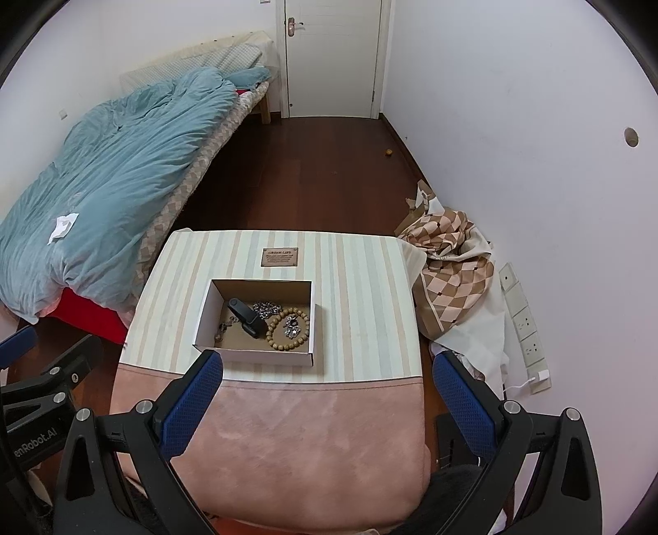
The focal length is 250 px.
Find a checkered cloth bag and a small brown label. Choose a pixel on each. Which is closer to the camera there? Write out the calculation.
Checkered cloth bag: at (457, 273), depth ≈ 79.0 cm
Small brown label: at (284, 257), depth ≈ 51.6 cm
Comparison: 51.6 < 79.0
Answer: small brown label
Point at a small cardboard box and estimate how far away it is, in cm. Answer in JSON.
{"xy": [257, 355], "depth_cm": 35.0}
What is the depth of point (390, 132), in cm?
188.4
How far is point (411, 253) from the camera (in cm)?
59.4
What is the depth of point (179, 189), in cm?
67.7
